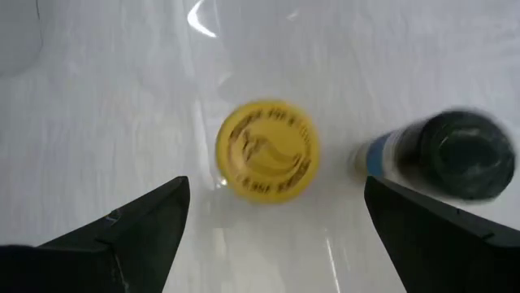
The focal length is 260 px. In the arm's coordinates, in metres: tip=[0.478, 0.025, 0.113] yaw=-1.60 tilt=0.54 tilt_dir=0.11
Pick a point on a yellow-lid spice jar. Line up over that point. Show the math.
Yellow-lid spice jar: at (267, 150)
Spot straight below the gripper: (283, 190)
Error right in the picture: about -0.008 m
Error up in the picture: about 0.018 m
Picture right, in the arm's axes = (cos(yaw), sin(yaw)) = (cos(-1.60), sin(-1.60)) = (-0.029, -1.000)
Picture up, in the arm's axes = (-sin(yaw), cos(yaw)) = (1.000, -0.029)
Move = error right * picture right + error up * picture up = -0.008 * (-0.029, -1.000) + 0.018 * (1.000, -0.029) = (0.018, 0.007) m
Goal = tip + move = (0.478, 0.025) + (0.018, 0.007) = (0.496, 0.032) m
Distance to move = sqrt(0.018^2 + 0.007^2) = 0.019 m
Lined up to begin with (within 0.02 m)? 0.019 < 0.02, so yes
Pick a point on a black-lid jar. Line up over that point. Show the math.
Black-lid jar: at (462, 157)
Spot straight below the gripper: (283, 190)
Error right in the picture: about 0.082 m
Error up in the picture: about 0.015 m
Picture right, in the arm's axes = (cos(yaw), sin(yaw)) = (cos(-1.60), sin(-1.60)) = (-0.029, -1.000)
Picture up, in the arm's axes = (-sin(yaw), cos(yaw)) = (1.000, -0.029)
Move = error right * picture right + error up * picture up = 0.082 * (-0.029, -1.000) + 0.015 * (1.000, -0.029) = (0.013, -0.082) m
Goal = tip + move = (0.478, 0.025) + (0.013, -0.082) = (0.491, -0.057) m
Distance to move = sqrt(0.013^2 + (-0.082)^2) = 0.083 m
Lined up to begin with (within 0.02 m)? 0.083 >= 0.02, so no
